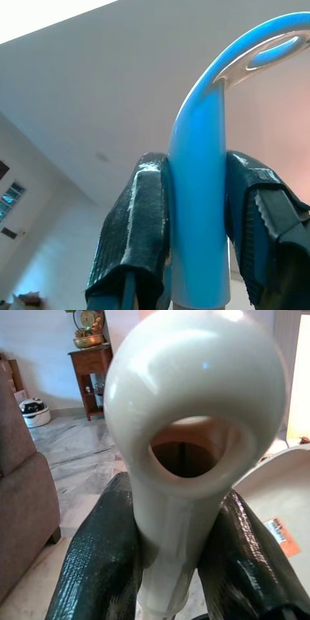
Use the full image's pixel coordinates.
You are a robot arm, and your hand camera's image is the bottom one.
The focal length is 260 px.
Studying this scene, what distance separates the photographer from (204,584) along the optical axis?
75 millimetres

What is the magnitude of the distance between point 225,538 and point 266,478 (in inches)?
16.46

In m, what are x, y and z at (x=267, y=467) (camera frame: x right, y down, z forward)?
(0.183, 0.004, 0.435)

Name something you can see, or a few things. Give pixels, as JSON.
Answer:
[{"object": "wooden side desk", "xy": [89, 374]}]

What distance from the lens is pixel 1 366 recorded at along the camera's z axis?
86.1cm

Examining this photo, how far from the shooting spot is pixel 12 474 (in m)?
0.877

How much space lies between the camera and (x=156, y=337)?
5.7cm

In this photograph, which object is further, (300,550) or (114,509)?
(300,550)

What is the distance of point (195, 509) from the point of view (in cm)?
5.8

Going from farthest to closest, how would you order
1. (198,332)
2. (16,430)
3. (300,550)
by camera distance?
(16,430), (300,550), (198,332)

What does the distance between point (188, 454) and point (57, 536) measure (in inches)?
49.06

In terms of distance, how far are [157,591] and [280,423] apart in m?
0.068

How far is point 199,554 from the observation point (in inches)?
2.91

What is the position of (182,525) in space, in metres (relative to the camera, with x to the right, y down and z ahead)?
(0.006, 0.014, 0.060)

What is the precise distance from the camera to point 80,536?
0.204 ft

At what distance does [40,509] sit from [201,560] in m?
1.037

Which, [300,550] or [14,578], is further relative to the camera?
[14,578]

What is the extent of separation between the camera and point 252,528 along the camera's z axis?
0.064 meters
